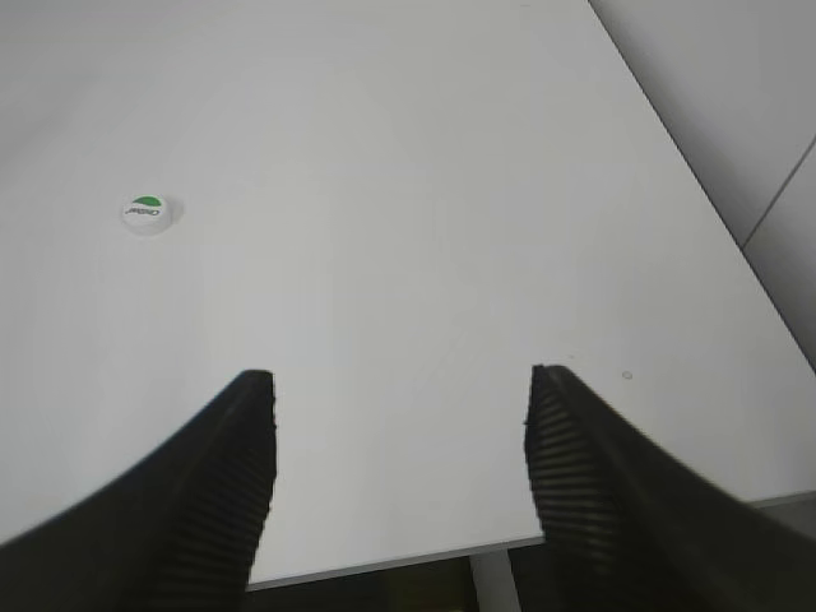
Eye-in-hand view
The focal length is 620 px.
Sideways move to line up with the cap seen at 148,212, please. Report lengths in inches. Count right as positive. Answer: -7.1
what depth is the cap seen at 148,212 at
Report lengths in inches. Answer: 18.0
